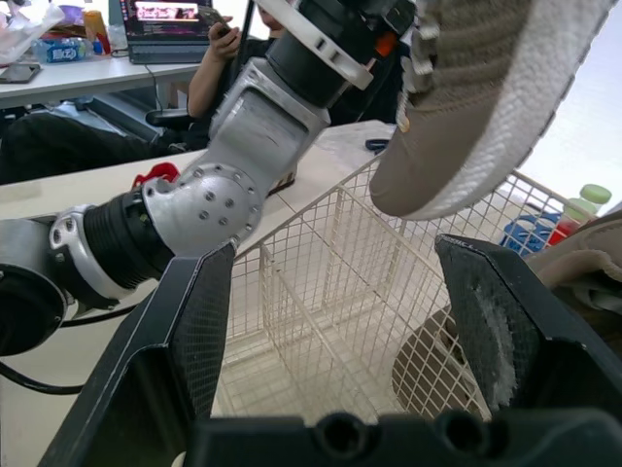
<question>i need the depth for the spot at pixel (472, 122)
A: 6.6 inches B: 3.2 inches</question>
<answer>A: 6.6 inches</answer>
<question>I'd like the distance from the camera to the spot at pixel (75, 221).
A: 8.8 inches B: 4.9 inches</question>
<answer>A: 8.8 inches</answer>
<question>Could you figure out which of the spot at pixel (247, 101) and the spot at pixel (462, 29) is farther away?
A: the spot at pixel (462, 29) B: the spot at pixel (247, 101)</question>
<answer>B: the spot at pixel (247, 101)</answer>
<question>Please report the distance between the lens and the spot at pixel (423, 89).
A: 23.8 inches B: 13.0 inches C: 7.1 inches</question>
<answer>C: 7.1 inches</answer>
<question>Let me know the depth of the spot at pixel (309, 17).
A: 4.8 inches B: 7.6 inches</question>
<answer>B: 7.6 inches</answer>
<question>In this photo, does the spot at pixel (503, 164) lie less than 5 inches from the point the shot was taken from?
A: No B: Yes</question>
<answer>A: No</answer>
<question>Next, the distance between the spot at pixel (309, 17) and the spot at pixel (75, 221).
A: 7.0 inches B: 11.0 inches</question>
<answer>A: 7.0 inches</answer>
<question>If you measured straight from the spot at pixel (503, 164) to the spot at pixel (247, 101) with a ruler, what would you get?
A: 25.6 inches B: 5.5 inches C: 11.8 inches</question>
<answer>B: 5.5 inches</answer>
